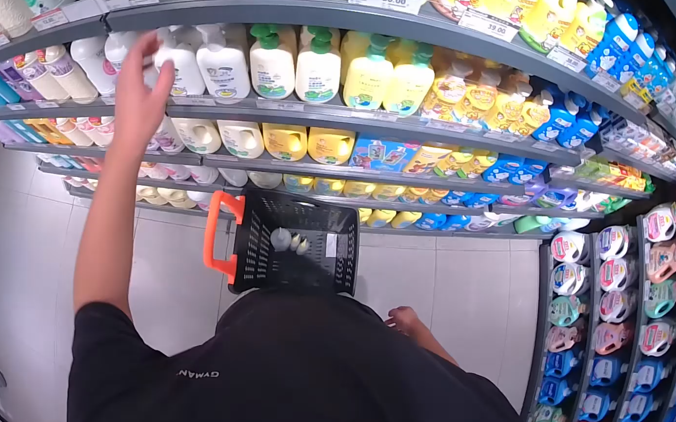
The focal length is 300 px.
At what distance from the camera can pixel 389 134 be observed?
0.737 metres

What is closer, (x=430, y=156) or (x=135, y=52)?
(x=135, y=52)

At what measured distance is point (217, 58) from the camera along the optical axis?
457 mm

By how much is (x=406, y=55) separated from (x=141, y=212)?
1.685 metres

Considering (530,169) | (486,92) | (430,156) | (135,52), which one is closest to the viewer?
(135,52)

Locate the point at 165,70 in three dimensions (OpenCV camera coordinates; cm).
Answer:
(-21.0, -17.2, 29.6)

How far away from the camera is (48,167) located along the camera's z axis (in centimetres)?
110.8

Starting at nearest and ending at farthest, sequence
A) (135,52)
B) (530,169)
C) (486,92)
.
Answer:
(135,52), (486,92), (530,169)

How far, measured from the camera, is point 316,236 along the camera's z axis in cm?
159.8

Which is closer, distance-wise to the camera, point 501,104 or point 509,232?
point 501,104

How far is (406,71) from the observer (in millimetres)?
516

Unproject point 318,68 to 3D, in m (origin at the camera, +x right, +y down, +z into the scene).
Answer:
(-0.029, -0.259, 0.503)

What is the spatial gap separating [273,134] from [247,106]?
17.5cm

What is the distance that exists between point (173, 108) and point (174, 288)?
1.152m

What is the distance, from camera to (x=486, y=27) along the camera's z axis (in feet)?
1.149

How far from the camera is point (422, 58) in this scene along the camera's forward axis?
478mm

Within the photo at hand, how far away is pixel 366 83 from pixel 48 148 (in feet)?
4.344

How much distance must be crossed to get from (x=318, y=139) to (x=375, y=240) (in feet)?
3.795

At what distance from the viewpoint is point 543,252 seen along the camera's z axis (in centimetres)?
185.4

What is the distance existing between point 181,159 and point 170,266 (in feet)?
2.860

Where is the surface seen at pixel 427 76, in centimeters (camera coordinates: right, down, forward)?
(18.2, -25.2, 52.3)

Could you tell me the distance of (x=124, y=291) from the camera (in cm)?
34.5
